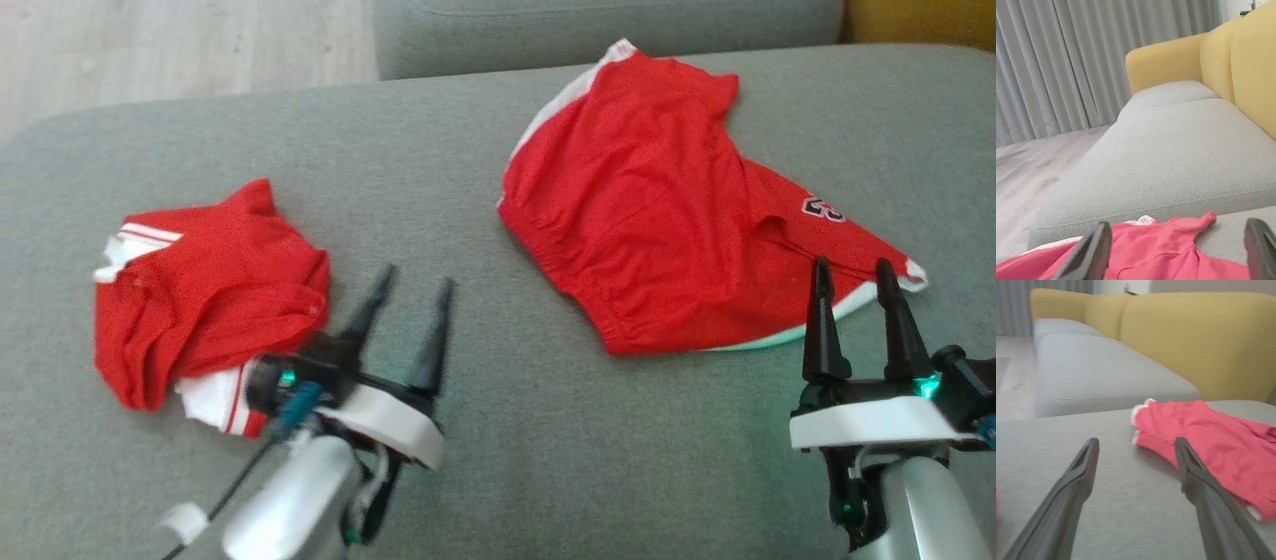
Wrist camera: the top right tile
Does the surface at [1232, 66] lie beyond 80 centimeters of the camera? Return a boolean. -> True
